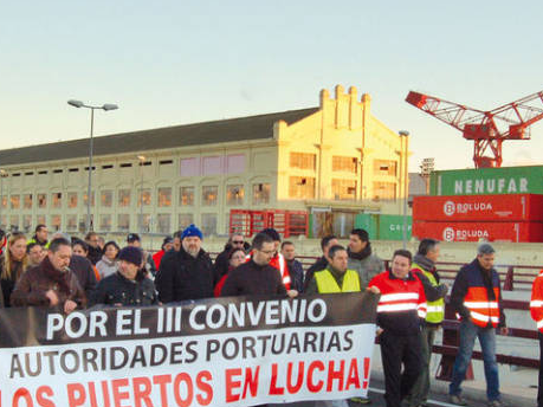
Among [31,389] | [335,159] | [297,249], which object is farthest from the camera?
[335,159]

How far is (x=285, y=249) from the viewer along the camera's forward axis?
40.4 feet

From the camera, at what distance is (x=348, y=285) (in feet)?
32.6

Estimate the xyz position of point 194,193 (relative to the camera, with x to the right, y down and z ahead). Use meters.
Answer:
(-6.52, -0.85, 77.73)

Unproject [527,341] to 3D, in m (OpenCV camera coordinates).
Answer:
(6.26, 3.39, 23.36)

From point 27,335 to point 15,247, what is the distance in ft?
8.30

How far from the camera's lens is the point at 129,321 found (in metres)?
8.29

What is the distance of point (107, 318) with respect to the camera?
8.14 metres

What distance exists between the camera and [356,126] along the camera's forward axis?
79460 mm

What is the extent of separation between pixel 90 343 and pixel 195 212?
228 ft

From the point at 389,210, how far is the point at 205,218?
51.0ft

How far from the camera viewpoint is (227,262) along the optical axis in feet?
42.7

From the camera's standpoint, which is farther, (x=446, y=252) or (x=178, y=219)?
(x=178, y=219)

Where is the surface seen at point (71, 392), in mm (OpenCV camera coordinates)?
(-1734, 1642, 7875)

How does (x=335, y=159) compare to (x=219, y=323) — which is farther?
(x=335, y=159)

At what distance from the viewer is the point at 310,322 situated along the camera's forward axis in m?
9.52

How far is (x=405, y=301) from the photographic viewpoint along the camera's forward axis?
32.3 ft

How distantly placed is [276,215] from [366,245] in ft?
158

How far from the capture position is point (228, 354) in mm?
8884

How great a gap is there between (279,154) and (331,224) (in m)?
11.2

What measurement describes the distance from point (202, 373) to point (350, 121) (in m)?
71.3

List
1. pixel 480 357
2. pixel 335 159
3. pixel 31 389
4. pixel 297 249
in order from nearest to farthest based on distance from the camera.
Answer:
pixel 31 389 < pixel 480 357 < pixel 297 249 < pixel 335 159
